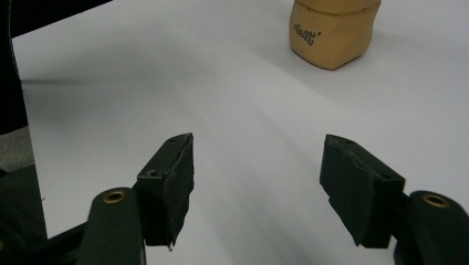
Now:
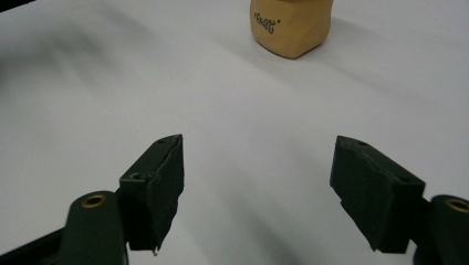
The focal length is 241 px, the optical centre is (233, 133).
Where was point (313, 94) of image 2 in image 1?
[352, 106]
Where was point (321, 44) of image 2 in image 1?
[361, 56]
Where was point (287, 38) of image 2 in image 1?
[326, 49]
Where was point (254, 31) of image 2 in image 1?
[293, 42]
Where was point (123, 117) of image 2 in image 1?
[166, 120]
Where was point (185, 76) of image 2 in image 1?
[224, 84]
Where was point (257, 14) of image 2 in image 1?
[297, 26]
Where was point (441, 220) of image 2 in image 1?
on the gripper
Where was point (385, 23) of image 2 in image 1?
[431, 35]
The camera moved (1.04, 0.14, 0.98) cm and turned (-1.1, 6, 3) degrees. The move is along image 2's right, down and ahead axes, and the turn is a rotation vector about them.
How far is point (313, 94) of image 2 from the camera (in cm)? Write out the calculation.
Same point in image 1: (352, 106)
Lens distortion: small
With the camera's turn undone = (352, 106) rotated by (1.1, -6, -3) degrees = (321, 97)
Shift in x = 321 - 313 = 8 px, too small to triangulate
Depth ≈ 21.1 cm
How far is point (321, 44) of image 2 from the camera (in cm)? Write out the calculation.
Same point in image 1: (361, 56)
Lens distortion: small
With the camera's turn undone = (361, 56) rotated by (1.1, -6, -3) degrees = (327, 49)
Shift in x = 327 - 321 = 6 px, too small to triangulate
Depth ≈ 25.3 cm
